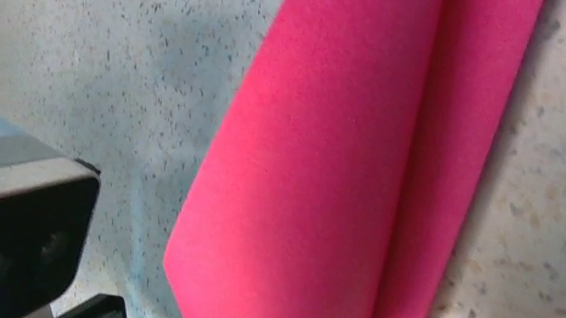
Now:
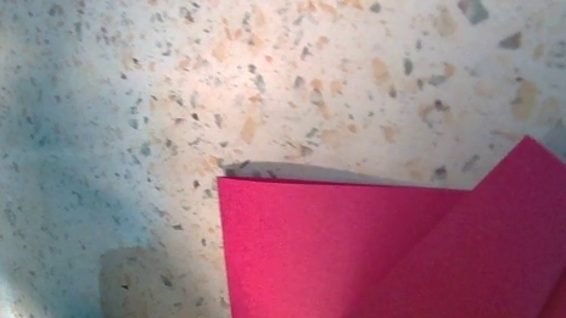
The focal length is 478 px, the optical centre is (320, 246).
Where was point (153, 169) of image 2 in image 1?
[263, 1]
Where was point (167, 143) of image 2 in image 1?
out of view
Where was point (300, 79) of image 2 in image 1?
out of view
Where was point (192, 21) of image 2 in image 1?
out of view
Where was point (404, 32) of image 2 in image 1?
out of view
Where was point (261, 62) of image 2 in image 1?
out of view
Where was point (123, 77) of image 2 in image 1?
out of view
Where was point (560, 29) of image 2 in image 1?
out of view
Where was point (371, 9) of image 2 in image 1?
out of view
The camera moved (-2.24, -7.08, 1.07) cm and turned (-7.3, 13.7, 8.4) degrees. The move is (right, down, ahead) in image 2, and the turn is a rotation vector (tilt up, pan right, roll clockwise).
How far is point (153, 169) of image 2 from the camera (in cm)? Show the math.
In image 1: (263, 1)
Lens distortion: small
Corrected for the turn = (263, 1) rotated by (7.3, -13.7, -8.4) degrees = (84, -82)
Disparity in y = -82 − 169 = -251 px
Pixels from centre = -82 − 246 = -328 px
Depth = (focal length × move down − pixels from centre × move ahead) ÷ disparity = (478 × (-7.08) − (-328) × 1.07) ÷ (-251) = (-3384.24 − (-350.96)) ÷ (-251) = -3033.28 ÷ (-251) = 12.1 cm
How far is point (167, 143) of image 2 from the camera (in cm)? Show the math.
In image 1: out of view, so can't triangulate
Estimated depth ≈ 11.5 cm
